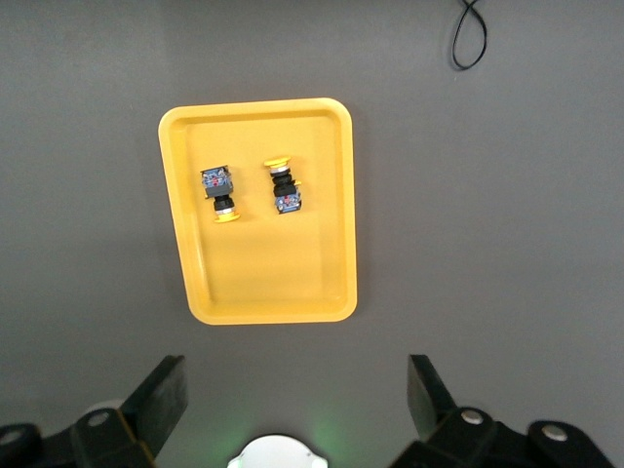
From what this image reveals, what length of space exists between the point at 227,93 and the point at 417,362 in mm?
486

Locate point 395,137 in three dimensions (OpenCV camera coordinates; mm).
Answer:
(114, -138, 535)

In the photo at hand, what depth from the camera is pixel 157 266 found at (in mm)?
613

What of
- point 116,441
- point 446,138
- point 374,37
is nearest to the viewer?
point 116,441

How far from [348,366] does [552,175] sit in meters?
0.440

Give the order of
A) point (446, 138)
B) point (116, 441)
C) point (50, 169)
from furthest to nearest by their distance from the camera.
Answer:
point (50, 169)
point (446, 138)
point (116, 441)

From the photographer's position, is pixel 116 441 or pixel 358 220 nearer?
pixel 116 441

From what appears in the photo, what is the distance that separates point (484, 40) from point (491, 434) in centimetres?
53.2

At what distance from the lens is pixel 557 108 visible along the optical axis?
513 mm

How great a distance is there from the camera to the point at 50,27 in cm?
51.1

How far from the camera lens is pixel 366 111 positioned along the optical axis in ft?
1.727

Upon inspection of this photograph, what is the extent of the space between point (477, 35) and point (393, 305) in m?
0.407

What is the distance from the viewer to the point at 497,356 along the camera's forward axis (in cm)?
63.7

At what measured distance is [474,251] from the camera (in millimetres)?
581

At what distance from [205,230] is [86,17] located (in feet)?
1.082

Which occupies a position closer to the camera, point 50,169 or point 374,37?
point 374,37

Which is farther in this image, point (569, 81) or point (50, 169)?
point (50, 169)

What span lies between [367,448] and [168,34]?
76.5 centimetres

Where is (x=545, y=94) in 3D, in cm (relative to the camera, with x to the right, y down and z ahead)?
(31.4, -19.2, 50.8)

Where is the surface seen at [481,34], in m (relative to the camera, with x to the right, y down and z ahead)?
(0.218, -0.263, 0.490)

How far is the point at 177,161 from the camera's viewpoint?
1.764 feet

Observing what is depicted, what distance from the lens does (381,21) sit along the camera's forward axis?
0.491m

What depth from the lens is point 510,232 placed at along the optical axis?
0.570 metres
